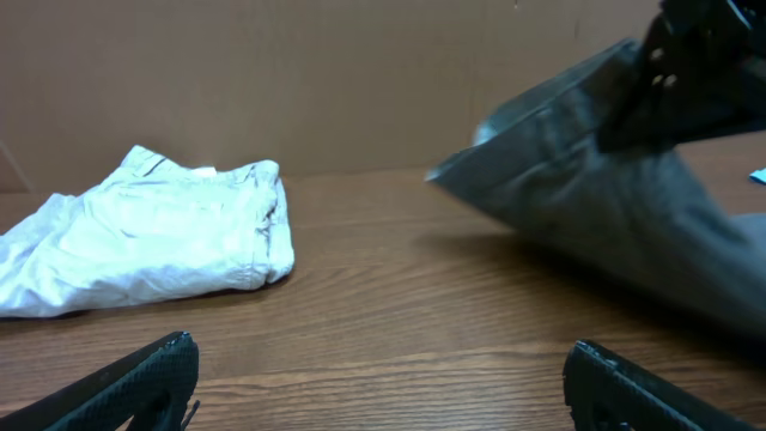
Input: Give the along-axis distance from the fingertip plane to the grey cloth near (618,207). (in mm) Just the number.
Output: 172
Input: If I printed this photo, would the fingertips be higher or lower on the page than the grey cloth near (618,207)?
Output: lower
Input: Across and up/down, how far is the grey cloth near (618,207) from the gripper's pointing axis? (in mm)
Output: right by 162, down by 39
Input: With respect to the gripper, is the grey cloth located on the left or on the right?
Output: right
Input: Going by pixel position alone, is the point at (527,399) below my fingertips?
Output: yes
